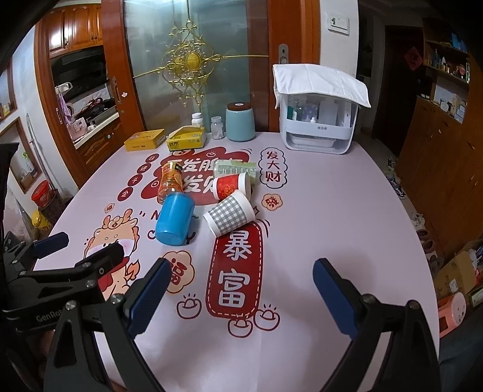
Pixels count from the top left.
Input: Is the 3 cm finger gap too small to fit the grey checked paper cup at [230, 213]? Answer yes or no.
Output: Yes.
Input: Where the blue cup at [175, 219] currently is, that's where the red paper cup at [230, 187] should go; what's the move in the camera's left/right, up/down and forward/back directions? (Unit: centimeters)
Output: Left 10 cm, down 7 cm and back 6 cm.
